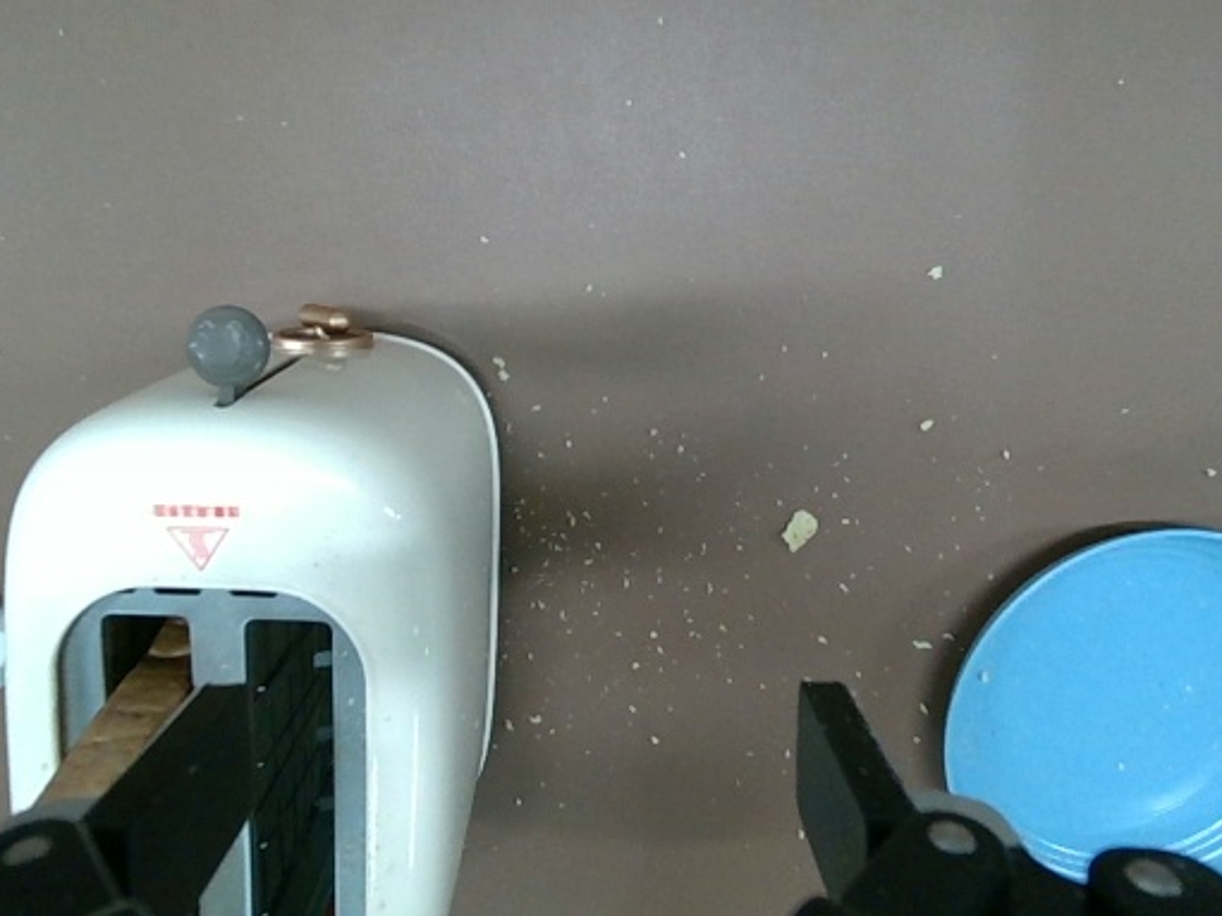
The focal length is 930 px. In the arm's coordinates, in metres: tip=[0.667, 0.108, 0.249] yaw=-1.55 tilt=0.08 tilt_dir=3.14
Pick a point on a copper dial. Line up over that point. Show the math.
Copper dial: at (321, 340)
Going straight down, the gripper lands at: (564, 392)
Offset right in the picture ≈ -0.091 m
Offset up in the picture ≈ 0.035 m
Picture right, in the arm's axes = (cos(yaw), sin(yaw)) = (cos(-1.55), sin(-1.55)) = (0.021, -1.000)
Picture up, in the arm's axes = (-sin(yaw), cos(yaw)) = (1.000, 0.021)
Move = offset right × picture right + offset up × picture up = -0.091 × (0.021, -1.000) + 0.035 × (1.000, 0.021) = (0.033, 0.092) m
New position = tip + move = (0.667, 0.108) + (0.033, 0.092) = (0.700, 0.200) m
Distance to move = √(0.033² + 0.092²) = 0.098 m
Lined up before the move (within 0.02 m)? 0.098 ≥ 0.02, so no
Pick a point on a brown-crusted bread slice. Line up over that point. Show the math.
Brown-crusted bread slice: at (120, 730)
Going straight down, the gripper lands at: (564, 392)
Offset right in the picture ≈ -0.117 m
Offset up in the picture ≈ -0.052 m
Picture right, in the arm's axes = (cos(yaw), sin(yaw)) = (cos(-1.55), sin(-1.55)) = (0.021, -1.000)
Picture up, in the arm's axes = (-sin(yaw), cos(yaw)) = (1.000, 0.021)
Move = offset right × picture right + offset up × picture up = -0.117 × (0.021, -1.000) + (-0.052) × (1.000, 0.021) = (-0.054, 0.116) m
New position = tip + move = (0.667, 0.108) + (-0.054, 0.116) = (0.613, 0.224) m
Distance to move = √((-0.054)² + 0.116²) = 0.128 m
Lined up before the move (within 0.02 m)? 0.128 ≥ 0.02, so no
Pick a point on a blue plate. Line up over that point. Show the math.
Blue plate: at (1151, 701)
Going straight down, the gripper lands at: (564, 392)
Offset right in the picture ≈ 0.278 m
Offset up in the picture ≈ -0.158 m
Picture right, in the arm's axes = (cos(yaw), sin(yaw)) = (cos(-1.55), sin(-1.55)) = (0.021, -1.000)
Picture up, in the arm's axes = (-sin(yaw), cos(yaw)) = (1.000, 0.021)
Move = offset right × picture right + offset up × picture up = 0.278 × (0.021, -1.000) + (-0.158) × (1.000, 0.021) = (-0.152, -0.281) m
New position = tip + move = (0.667, 0.108) + (-0.152, -0.281) = (0.515, -0.173) m
Distance to move = √((-0.152)² + (-0.281)²) = 0.319 m
Lined up before the move (within 0.02 m)? 0.319 ≥ 0.02, so no
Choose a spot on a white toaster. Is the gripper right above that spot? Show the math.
White toaster: at (388, 558)
Going straight down, the gripper lands at: (564, 392)
Offset right in the picture ≈ -0.046 m
Offset up in the picture ≈ -0.011 m
Picture right, in the arm's axes = (cos(yaw), sin(yaw)) = (cos(-1.55), sin(-1.55)) = (0.021, -1.000)
Picture up, in the arm's axes = (-sin(yaw), cos(yaw)) = (1.000, 0.021)
Move = offset right × picture right + offset up × picture up = -0.046 × (0.021, -1.000) + (-0.011) × (1.000, 0.021) = (-0.012, 0.046) m
New position = tip + move = (0.667, 0.108) + (-0.012, 0.046) = (0.655, 0.154) m
Distance to move = √((-0.012)² + 0.046²) = 0.048 m
Lined up (within 0.02 m)? 0.048 ≥ 0.02, so no
